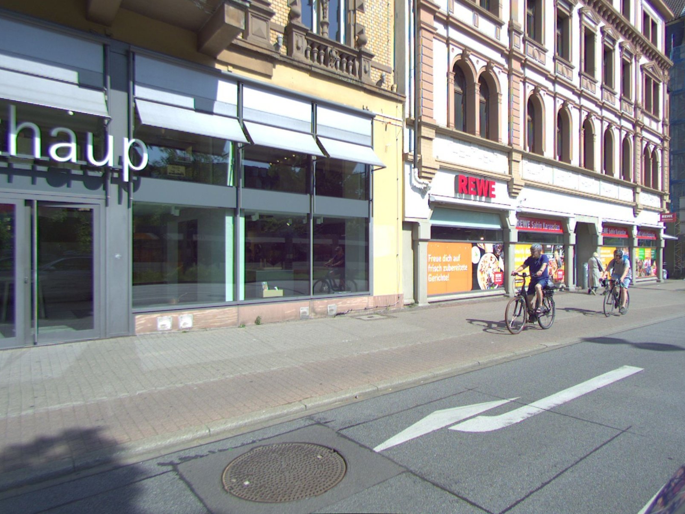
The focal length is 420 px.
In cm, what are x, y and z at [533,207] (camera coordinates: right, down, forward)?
(697, -173, 1525)

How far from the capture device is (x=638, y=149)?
22.0 meters

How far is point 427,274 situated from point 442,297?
2.95 feet

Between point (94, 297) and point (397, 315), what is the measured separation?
6.10 meters

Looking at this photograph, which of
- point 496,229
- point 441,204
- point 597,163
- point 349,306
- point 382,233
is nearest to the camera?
point 349,306

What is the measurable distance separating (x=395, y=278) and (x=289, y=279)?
13.2 feet

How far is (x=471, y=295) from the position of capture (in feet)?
44.6

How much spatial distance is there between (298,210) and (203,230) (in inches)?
87.2

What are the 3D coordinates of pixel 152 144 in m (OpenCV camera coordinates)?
(-3.65, -2.08, 8.30)

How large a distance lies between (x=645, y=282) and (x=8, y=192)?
27238 mm

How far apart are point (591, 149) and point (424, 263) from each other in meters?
12.4

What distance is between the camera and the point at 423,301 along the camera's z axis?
1203 centimetres

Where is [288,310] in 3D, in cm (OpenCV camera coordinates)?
(-115, 110, 916)

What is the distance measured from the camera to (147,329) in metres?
7.50

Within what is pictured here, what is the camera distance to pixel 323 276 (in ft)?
40.2

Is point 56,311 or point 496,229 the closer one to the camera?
point 56,311

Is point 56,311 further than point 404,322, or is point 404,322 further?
point 56,311

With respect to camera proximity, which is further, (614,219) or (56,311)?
(614,219)

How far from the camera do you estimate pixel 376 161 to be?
9.89 m

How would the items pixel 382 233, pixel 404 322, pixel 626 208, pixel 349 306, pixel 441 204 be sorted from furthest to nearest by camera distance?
pixel 626 208
pixel 441 204
pixel 382 233
pixel 349 306
pixel 404 322

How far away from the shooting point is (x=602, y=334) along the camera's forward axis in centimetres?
843

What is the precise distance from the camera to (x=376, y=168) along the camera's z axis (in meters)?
10.8

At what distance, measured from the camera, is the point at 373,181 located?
10726 millimetres
